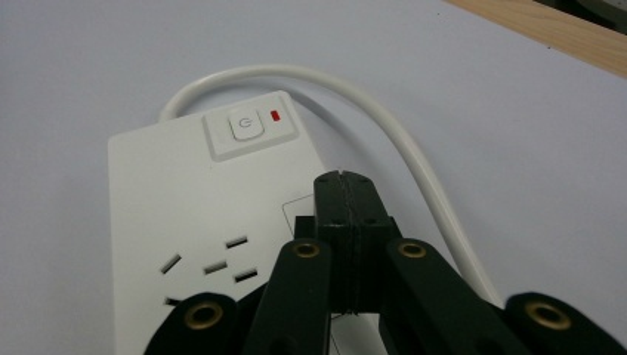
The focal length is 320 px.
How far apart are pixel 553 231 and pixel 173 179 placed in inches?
6.51

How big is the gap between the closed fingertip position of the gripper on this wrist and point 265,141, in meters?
0.043

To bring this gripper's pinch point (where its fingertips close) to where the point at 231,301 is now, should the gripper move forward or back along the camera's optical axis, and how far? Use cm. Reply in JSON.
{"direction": "back", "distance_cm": 5.4}

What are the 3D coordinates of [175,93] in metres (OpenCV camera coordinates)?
(-0.083, -0.050, 0.192)

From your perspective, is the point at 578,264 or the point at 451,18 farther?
the point at 451,18

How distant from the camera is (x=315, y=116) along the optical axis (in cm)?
18.2

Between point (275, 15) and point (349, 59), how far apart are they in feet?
0.243

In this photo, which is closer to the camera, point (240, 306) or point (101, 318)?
point (240, 306)

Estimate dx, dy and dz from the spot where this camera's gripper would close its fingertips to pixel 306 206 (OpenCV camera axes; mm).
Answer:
(-11, 4, 9)

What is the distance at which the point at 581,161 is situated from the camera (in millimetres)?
163

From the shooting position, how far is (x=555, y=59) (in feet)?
0.684

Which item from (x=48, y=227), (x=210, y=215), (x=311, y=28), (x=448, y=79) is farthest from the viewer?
(x=311, y=28)

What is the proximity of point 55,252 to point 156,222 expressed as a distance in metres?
0.058

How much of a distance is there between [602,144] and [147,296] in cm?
22.5

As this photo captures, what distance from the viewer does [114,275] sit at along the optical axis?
109mm

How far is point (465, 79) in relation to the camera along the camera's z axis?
7.80 inches

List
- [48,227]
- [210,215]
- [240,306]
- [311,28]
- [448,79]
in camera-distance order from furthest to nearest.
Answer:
[311,28], [448,79], [48,227], [210,215], [240,306]

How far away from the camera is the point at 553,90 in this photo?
0.192 m

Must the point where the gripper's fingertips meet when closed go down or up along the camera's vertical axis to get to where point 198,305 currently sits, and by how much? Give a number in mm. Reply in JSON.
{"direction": "down", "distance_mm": 17}

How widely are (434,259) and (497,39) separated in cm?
21.7

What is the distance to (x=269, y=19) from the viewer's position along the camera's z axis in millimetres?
235

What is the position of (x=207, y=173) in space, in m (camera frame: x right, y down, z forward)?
(-0.043, -0.001, 0.130)

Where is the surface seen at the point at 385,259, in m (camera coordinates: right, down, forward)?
(0.016, 0.018, 0.070)

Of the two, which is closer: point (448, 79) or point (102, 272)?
point (102, 272)

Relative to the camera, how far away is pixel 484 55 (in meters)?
0.211

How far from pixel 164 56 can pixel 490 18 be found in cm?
26.0

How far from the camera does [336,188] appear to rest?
9.4 cm
